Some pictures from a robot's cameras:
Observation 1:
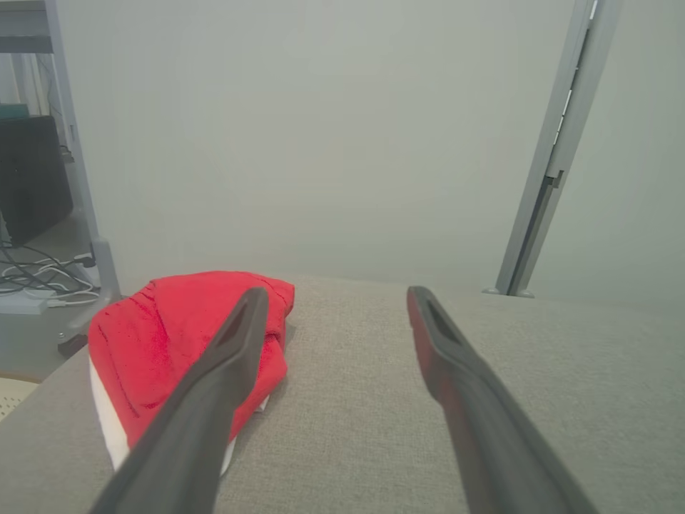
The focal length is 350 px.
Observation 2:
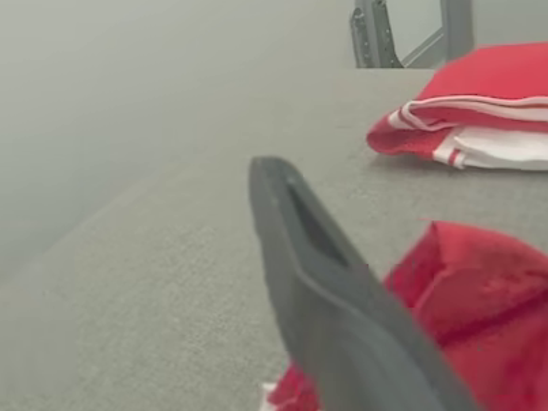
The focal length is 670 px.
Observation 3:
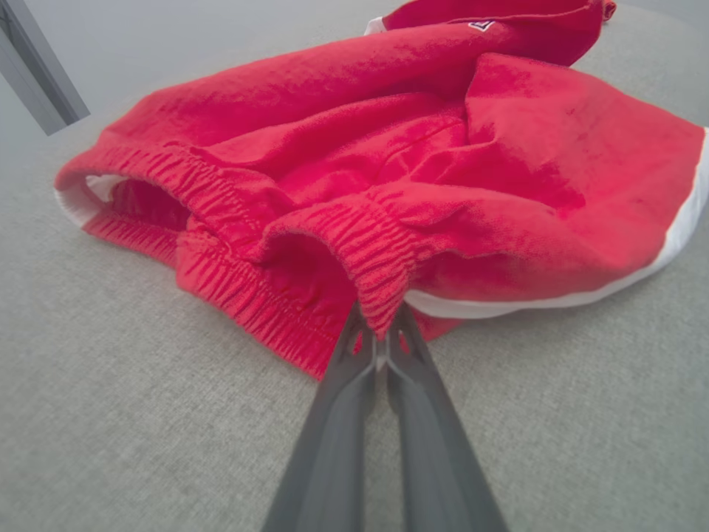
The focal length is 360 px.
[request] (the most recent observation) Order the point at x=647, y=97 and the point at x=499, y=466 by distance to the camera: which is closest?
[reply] The point at x=499, y=466.
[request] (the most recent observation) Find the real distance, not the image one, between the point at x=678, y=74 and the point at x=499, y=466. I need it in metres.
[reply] ~0.365 m.
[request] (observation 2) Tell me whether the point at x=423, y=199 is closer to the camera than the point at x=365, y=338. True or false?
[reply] False.
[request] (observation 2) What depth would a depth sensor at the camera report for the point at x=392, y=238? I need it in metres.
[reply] ~0.382 m.
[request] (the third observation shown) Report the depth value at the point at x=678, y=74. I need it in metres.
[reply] ~0.279 m.
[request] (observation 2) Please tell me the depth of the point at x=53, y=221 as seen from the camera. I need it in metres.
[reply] ~0.774 m.
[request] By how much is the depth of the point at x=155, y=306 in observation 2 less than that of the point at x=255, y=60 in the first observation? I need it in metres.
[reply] 0.277 m.
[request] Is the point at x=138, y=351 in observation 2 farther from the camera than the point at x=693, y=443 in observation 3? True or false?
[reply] True.
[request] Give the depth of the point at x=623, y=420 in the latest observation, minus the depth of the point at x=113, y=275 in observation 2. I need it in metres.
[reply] -0.296 m.
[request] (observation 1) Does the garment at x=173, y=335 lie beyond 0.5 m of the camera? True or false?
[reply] False.
